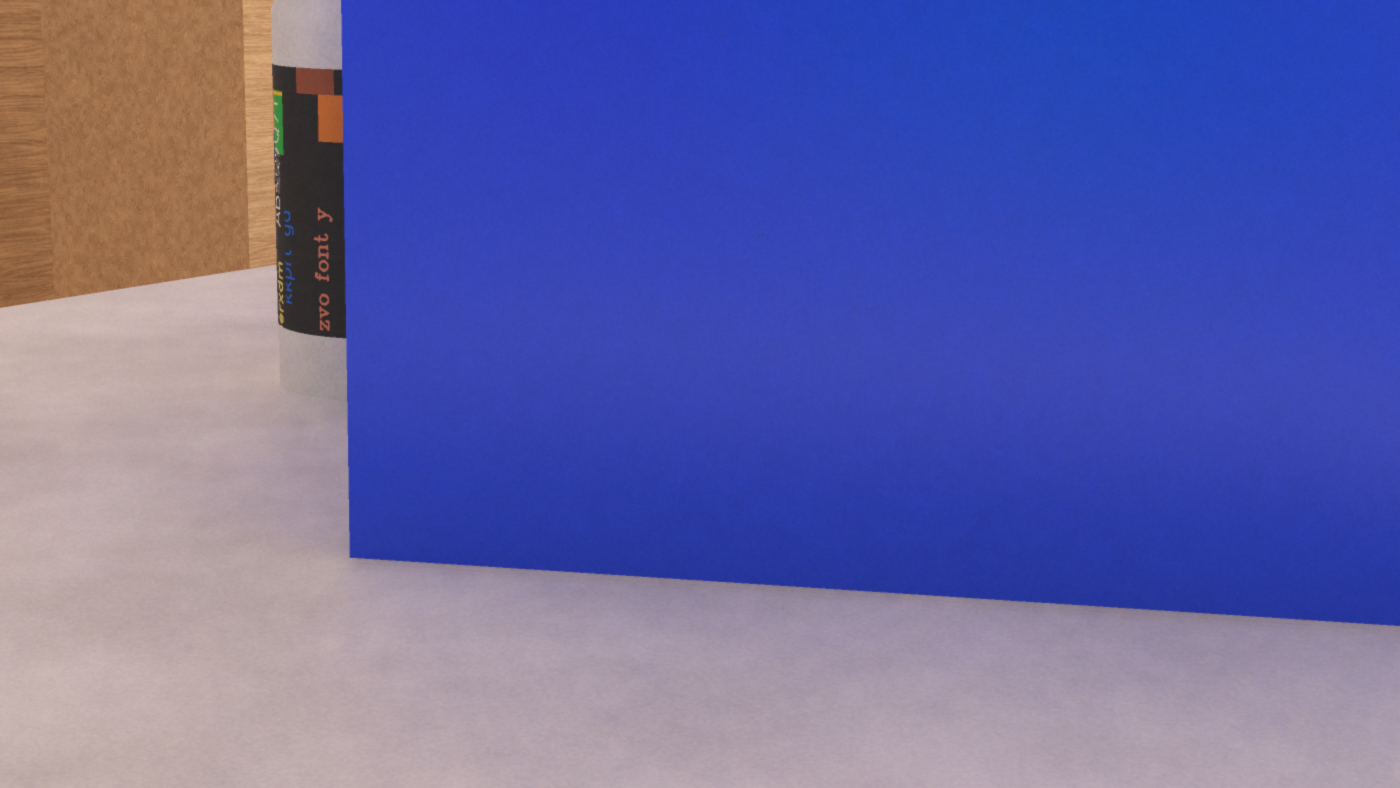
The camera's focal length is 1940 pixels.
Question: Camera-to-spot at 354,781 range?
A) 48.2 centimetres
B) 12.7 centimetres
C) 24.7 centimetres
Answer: C)

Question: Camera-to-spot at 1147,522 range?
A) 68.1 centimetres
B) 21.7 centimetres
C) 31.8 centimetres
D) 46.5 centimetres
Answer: C)

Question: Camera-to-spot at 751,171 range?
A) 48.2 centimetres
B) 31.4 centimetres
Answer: B)

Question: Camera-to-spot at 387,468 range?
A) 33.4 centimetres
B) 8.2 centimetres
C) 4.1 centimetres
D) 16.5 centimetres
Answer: A)

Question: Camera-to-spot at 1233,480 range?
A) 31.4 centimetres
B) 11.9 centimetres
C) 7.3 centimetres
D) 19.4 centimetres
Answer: A)

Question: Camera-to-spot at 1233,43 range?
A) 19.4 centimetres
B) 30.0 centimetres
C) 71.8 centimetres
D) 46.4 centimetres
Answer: B)

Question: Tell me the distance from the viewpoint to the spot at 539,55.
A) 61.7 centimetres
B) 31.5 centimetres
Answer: B)

